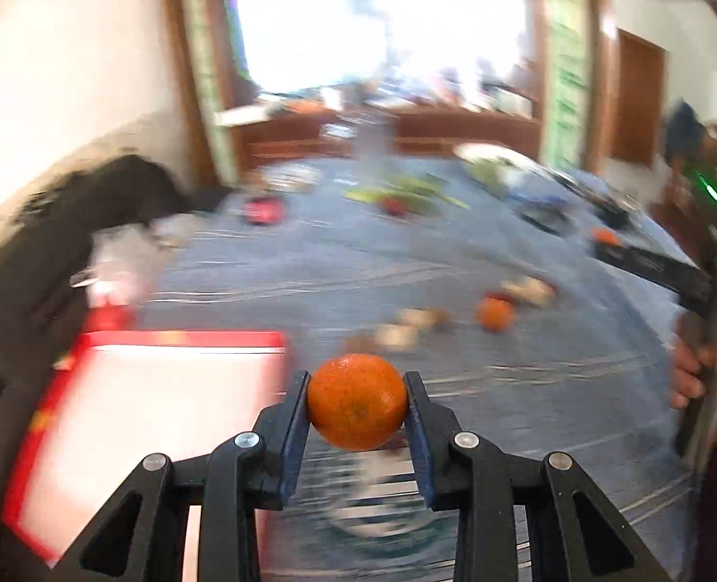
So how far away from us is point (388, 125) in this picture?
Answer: About 49.1 cm.
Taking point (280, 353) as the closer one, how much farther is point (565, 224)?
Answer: About 16.9 cm.
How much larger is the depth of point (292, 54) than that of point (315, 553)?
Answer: About 92.7 cm.
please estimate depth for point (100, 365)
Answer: About 28.0 cm.
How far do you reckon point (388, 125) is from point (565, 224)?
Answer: About 34.8 cm.
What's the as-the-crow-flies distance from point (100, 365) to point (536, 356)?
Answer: About 48.0 cm.
